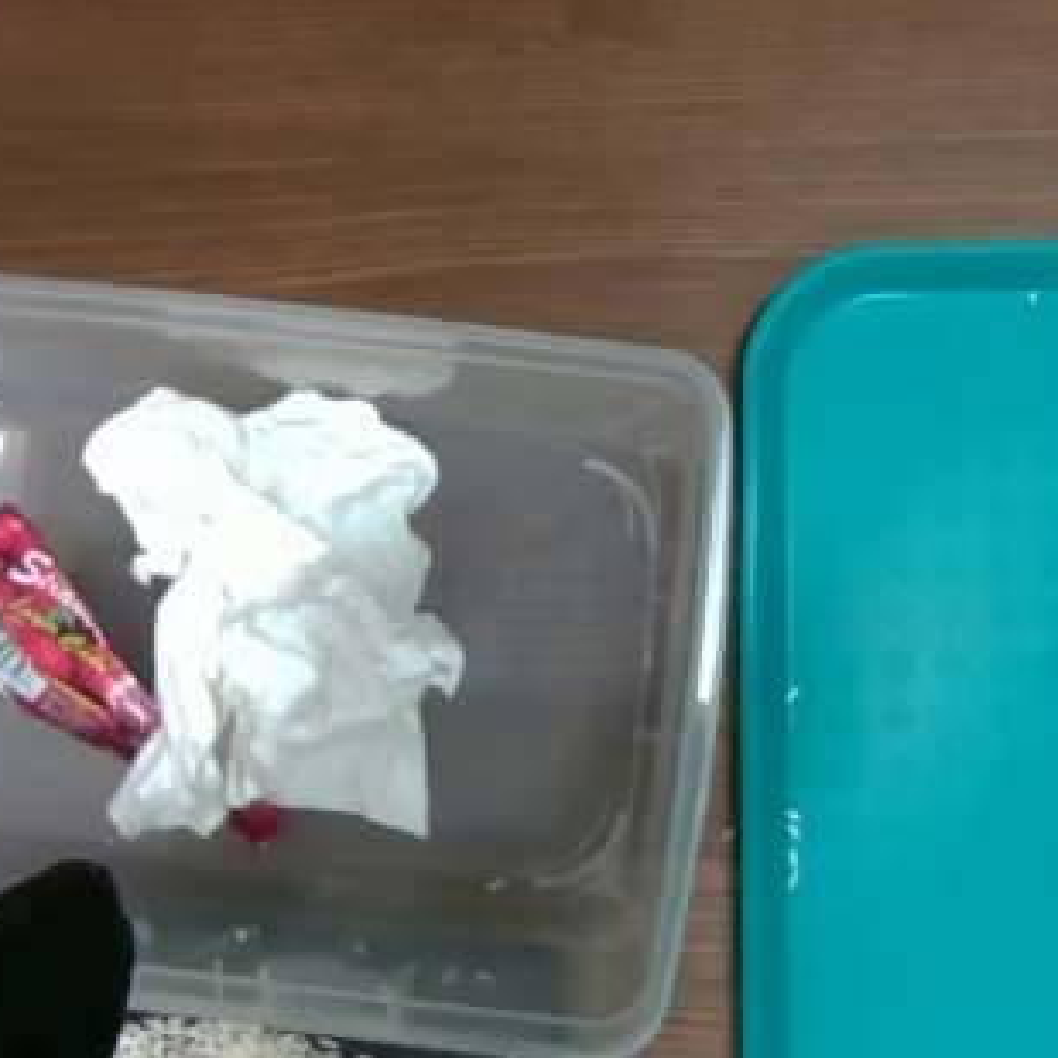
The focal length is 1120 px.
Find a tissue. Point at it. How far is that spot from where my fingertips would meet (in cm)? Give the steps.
Where the fingertips would meet: pixel (653, 924), depth ≈ 9.5 cm
Tissue: pixel (268, 494), depth ≈ 35.1 cm
Forward = object depth − fingertip depth = 35.1 − 9.5 = 25.6 cm
Right of the fingertips ≈ -12.4 cm
Down from the fingertips ≈ -4.5 cm
Distance = √(forward² + right² + down²) = √(25.6² + (-12.4)² + (-4.5)²) = 28.8 cm
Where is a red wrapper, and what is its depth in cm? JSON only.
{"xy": [25, 648], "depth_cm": 35.3}
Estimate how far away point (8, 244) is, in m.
0.414
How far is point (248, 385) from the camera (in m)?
0.361
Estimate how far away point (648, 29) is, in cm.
41.2
